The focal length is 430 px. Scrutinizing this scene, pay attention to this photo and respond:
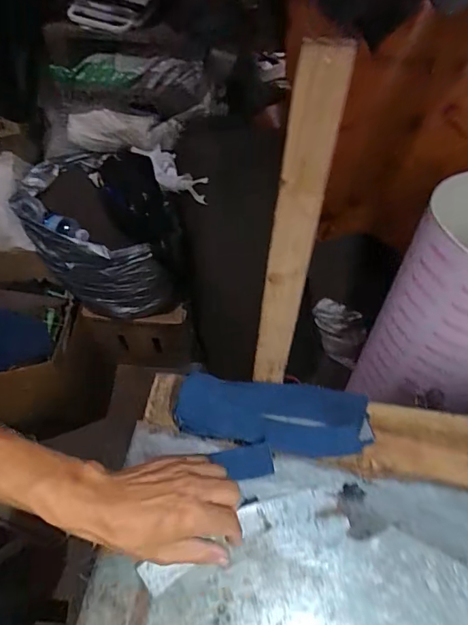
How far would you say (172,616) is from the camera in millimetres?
396

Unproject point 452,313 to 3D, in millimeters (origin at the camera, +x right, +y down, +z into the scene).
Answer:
(366, 2, 727)

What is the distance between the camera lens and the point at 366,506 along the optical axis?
1.516 ft

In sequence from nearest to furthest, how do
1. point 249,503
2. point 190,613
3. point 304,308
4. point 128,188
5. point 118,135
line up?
point 190,613 < point 249,503 < point 128,188 < point 118,135 < point 304,308

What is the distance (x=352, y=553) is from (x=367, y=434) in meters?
0.125

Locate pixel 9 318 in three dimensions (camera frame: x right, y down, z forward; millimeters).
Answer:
(-750, 22, 1445)

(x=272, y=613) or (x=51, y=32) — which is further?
(x=51, y=32)

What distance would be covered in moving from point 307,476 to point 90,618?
24.7cm

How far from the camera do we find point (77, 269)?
4.078 feet

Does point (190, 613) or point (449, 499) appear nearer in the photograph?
point (190, 613)

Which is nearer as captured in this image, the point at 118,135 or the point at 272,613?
the point at 272,613

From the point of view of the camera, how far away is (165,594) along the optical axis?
0.407m

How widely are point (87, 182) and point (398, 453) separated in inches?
46.24

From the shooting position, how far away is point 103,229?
1.226 m

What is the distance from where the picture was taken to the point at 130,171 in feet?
3.752

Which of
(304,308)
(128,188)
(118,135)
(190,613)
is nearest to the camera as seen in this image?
(190,613)

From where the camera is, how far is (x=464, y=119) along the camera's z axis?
36.31 inches

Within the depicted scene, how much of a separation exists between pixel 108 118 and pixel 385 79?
0.783 m

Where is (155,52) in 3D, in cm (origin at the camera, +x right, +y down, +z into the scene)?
(-21.4, -70.8, 117.9)

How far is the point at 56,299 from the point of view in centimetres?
149.1

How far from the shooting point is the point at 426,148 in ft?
3.214

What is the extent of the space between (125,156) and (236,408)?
0.887 meters

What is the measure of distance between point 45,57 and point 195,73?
1.355 ft
